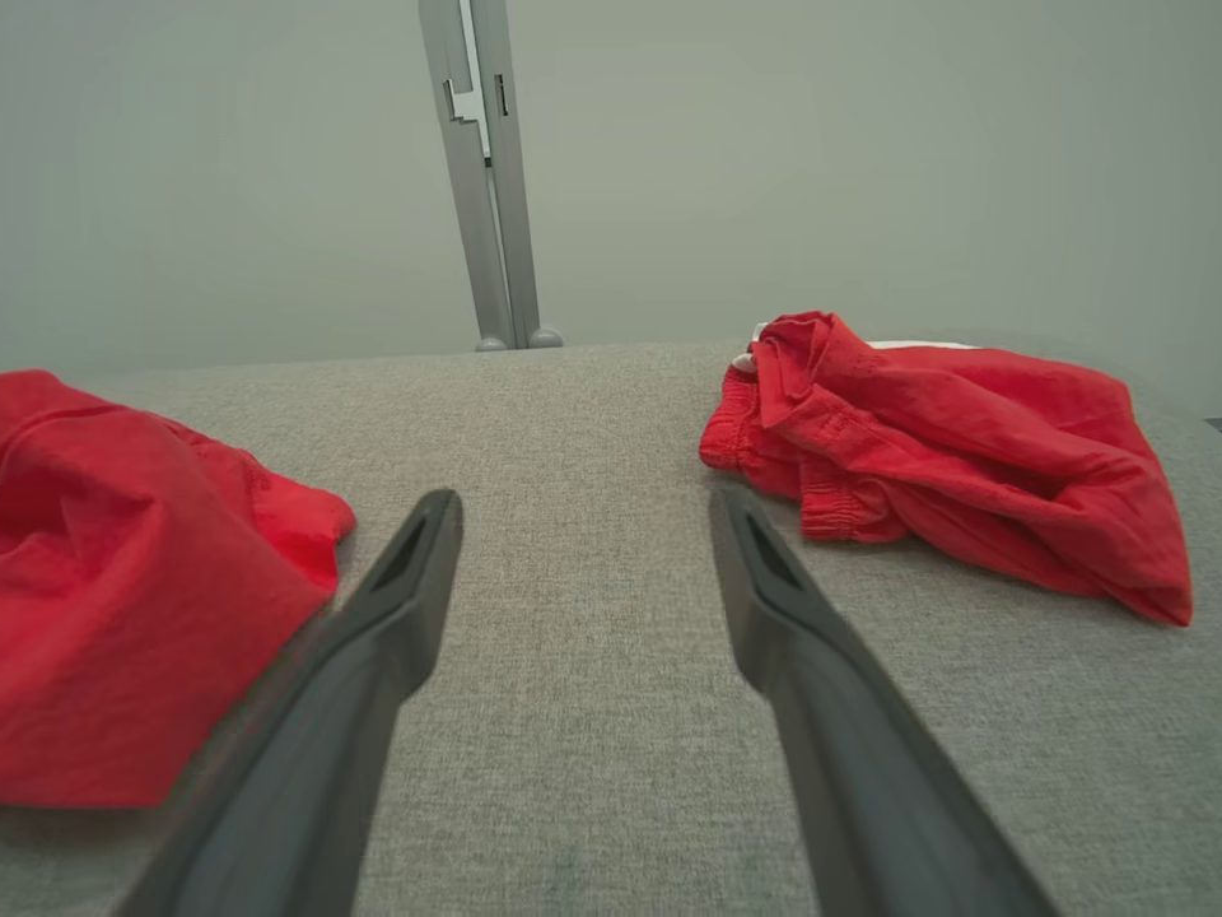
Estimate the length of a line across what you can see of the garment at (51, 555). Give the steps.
True size ≈ 10.5 cm
Edge pixels: (48, 806), (54, 376)
Size in pixels = √((54 − 48)² + (806 − 376)²) = 430 px
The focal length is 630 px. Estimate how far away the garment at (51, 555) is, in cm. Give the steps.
Distance from the camera = focal length × true size ÷ size in pixels = 630 × 10.5 ÷ 430 = 15.4 cm
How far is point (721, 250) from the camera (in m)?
0.632
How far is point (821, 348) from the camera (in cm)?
21.9
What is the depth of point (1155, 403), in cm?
31.4
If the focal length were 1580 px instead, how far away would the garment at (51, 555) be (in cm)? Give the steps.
Distance from the camera = focal length × true size ÷ size in pixels = 1580 × 10.5 ÷ 430 = 38.6 cm
